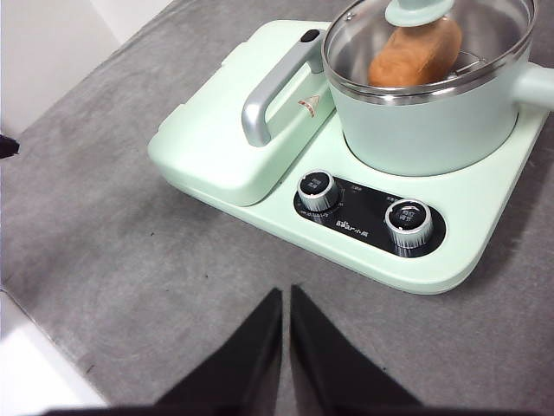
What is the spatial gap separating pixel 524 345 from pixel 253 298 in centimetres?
22.6

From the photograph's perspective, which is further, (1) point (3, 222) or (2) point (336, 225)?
(1) point (3, 222)

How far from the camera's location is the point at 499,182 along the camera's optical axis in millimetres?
305

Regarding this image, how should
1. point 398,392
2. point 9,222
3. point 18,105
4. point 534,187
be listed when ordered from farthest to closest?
point 18,105 > point 9,222 > point 534,187 > point 398,392

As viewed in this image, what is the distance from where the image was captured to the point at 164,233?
1.562ft

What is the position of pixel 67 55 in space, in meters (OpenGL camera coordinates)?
(-0.693, 0.487, -1.258)

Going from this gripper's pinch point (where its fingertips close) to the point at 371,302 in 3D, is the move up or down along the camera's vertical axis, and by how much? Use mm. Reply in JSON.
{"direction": "down", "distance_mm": 54}

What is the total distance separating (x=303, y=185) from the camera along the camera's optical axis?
34.4 cm

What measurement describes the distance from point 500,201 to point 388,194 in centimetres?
8.3

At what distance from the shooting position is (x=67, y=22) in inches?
48.69

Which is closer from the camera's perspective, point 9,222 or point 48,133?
point 9,222

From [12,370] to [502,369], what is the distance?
48.2 centimetres

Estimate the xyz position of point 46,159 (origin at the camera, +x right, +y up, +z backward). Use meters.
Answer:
(-0.413, 0.081, -0.681)

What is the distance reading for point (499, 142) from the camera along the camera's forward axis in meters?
0.318

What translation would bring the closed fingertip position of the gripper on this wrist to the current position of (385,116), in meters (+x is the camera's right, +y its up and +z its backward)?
(0.075, 0.097, -0.169)

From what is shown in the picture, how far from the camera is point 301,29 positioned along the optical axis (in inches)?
18.61

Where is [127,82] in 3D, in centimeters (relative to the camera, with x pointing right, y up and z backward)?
(-30.1, 23.9, -75.7)

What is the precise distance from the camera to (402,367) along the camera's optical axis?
0.988 ft

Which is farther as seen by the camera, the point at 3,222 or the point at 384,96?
the point at 3,222

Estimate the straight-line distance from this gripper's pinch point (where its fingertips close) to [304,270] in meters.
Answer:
0.260

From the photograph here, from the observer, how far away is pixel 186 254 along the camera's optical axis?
17.49 inches

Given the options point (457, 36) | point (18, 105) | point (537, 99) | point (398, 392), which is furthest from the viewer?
point (18, 105)

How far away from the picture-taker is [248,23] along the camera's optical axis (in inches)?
29.11

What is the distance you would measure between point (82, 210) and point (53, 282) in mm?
113

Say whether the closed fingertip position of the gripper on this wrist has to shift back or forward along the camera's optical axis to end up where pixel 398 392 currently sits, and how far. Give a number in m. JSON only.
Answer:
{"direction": "back", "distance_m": 0.053}

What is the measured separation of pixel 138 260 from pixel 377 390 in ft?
1.438

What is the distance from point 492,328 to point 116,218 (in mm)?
451
